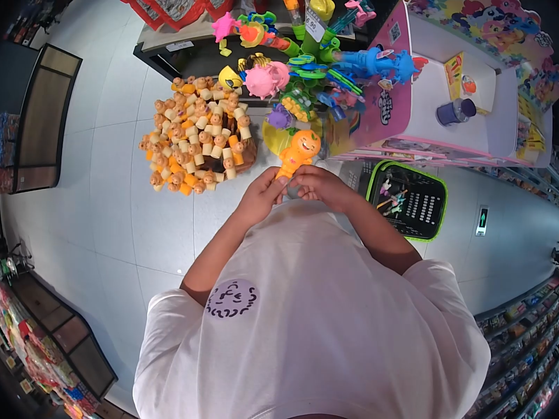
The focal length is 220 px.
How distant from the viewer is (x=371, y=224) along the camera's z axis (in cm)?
39.4

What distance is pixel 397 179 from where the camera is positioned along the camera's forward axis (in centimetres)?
126.2

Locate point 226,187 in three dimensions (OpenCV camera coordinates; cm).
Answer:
(-33.9, -13.6, 133.5)

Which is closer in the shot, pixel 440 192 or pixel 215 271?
pixel 215 271

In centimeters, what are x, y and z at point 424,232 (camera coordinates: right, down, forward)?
(82.9, 13.7, 102.5)

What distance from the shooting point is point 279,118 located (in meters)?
0.52

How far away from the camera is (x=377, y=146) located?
0.68 meters

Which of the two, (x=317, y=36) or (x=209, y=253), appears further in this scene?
(x=209, y=253)

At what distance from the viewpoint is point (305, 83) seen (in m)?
0.46

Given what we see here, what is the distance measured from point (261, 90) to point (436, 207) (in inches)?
46.15

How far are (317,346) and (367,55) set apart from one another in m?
0.43

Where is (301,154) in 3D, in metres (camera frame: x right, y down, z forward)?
(0.040, -0.100, 0.384)

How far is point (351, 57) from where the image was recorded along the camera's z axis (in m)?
0.32

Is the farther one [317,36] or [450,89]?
[450,89]

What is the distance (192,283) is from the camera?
37.2 centimetres

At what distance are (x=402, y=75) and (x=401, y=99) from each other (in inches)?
4.52

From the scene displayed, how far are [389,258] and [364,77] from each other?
1.277ft

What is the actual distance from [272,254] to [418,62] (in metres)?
0.54

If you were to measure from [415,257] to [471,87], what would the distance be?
57.1 cm

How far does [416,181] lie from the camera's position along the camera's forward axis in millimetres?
1135

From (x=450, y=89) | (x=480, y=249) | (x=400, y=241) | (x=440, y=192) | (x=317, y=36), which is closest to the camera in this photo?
(x=317, y=36)

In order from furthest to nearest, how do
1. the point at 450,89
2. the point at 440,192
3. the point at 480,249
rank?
1. the point at 480,249
2. the point at 440,192
3. the point at 450,89

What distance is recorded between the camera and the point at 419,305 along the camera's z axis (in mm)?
198
